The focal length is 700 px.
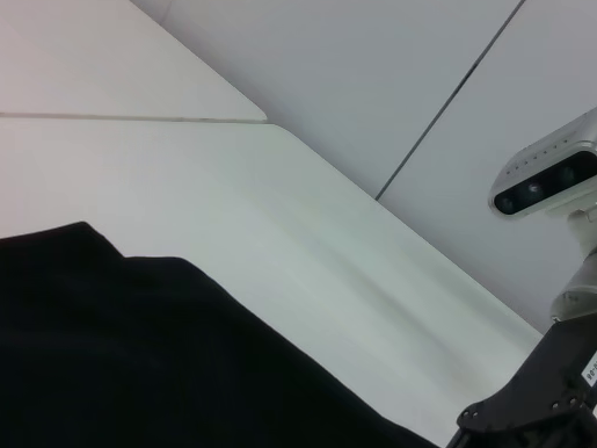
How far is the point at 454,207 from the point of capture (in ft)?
2.831

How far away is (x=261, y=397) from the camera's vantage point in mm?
377

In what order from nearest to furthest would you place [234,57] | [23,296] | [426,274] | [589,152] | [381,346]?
1. [23,296]
2. [589,152]
3. [381,346]
4. [426,274]
5. [234,57]

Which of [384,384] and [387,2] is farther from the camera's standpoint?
[387,2]

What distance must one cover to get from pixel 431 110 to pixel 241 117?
9.00 inches

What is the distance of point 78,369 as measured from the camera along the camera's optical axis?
0.327 metres

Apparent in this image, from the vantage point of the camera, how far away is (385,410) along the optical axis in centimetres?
46.4

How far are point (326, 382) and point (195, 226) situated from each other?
17.2 centimetres

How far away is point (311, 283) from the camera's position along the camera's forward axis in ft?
1.851

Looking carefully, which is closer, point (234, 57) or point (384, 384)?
point (384, 384)

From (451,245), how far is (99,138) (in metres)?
0.472

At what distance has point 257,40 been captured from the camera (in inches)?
36.23

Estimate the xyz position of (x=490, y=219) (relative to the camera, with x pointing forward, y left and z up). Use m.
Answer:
(0.850, -0.232, 0.005)

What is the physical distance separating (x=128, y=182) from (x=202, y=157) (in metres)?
0.137

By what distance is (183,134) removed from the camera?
0.680 metres

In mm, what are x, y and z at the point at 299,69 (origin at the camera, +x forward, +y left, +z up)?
(907, -2, 197)

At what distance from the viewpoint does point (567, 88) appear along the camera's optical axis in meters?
0.799

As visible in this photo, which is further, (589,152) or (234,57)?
(234,57)

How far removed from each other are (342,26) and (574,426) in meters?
0.630

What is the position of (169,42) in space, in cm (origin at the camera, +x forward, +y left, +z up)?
(91.7, 16.4, 23.1)

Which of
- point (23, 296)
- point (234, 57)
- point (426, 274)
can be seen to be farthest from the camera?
point (234, 57)

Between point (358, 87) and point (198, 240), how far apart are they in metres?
0.437

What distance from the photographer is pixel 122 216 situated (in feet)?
1.573
